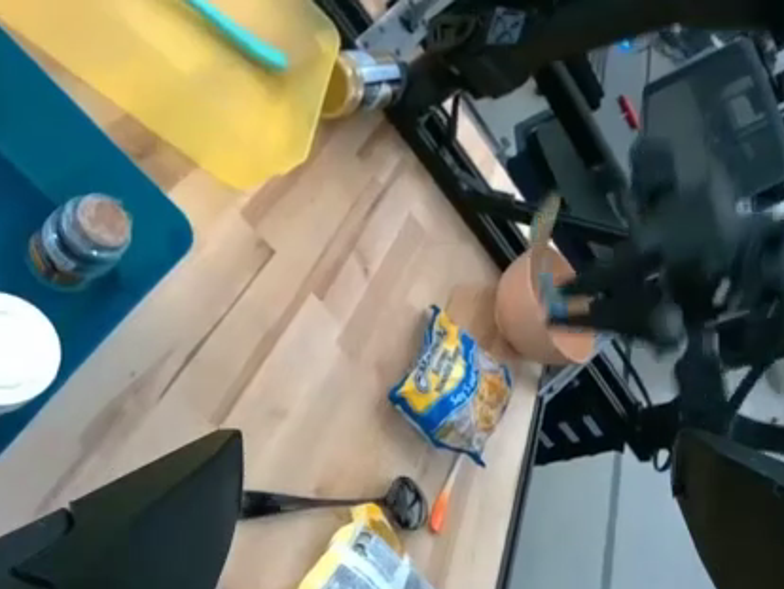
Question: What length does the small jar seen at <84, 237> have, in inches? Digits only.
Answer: 2.3

